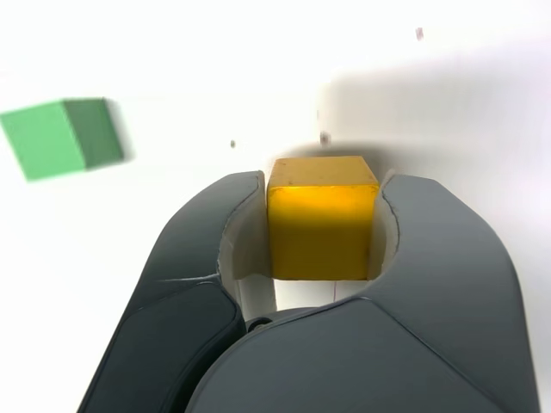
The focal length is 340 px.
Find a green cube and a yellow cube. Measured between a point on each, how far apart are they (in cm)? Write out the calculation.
Green cube: pixel (62, 137), depth ~ 18.1 cm
Yellow cube: pixel (320, 197), depth ~ 11.3 cm
Gap across the image ~ 13.5 cm
Depth gap = 18.1 - 11.3 = 6.8 cm
Distance = sqrt(gap across the image**2 + depth gap**2) = sqrt(13.5**2 + 6.8**2) = 15.1 cm
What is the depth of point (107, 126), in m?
0.209
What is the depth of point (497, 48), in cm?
18.2
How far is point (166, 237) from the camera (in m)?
0.091
